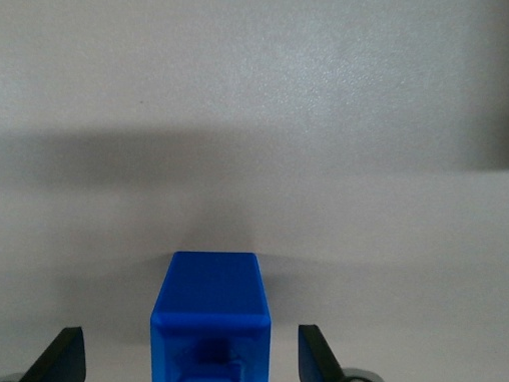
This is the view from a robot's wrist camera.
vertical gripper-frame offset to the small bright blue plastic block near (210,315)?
8 millimetres up.
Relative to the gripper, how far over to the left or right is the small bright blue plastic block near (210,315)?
7 millimetres right.
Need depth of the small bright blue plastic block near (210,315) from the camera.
146 millimetres.
